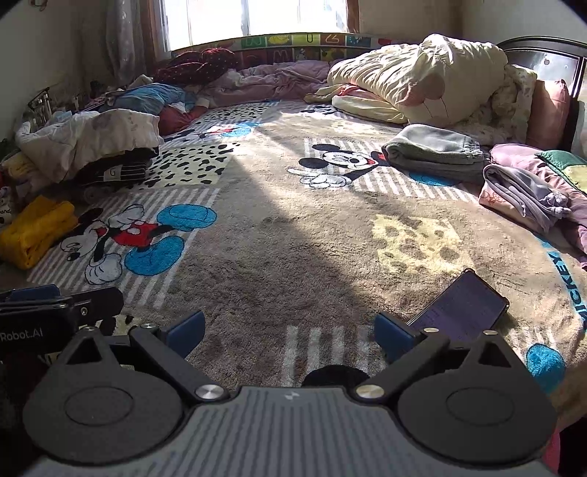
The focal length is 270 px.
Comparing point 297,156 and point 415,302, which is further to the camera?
point 297,156

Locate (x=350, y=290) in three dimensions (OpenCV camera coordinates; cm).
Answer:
(6.8, 4.8, 29.7)

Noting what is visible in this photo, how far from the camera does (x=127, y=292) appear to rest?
306 mm

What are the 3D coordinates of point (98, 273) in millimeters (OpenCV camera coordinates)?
(-285, 39, 333)

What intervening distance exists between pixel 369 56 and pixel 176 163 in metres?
0.965

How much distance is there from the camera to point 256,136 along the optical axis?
750 mm

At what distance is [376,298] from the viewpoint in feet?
0.924

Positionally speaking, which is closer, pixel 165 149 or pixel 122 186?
pixel 122 186

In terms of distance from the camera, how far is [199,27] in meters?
1.352

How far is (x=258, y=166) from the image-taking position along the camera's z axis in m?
0.575

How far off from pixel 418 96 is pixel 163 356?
3.074 feet

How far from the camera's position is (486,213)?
0.399 m

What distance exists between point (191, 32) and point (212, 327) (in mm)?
2016

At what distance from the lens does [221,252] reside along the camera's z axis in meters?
0.362

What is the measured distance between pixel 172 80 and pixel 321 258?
1.313 meters

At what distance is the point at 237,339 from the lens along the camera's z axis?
0.261m

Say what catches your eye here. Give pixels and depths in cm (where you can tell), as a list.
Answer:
- phone (462, 310): 24.6 cm
- yellow garment (35, 229)
- folded lilac garment (525, 196)
- folded grey garment (433, 150): 50.4 cm

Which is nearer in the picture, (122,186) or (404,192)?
(404,192)
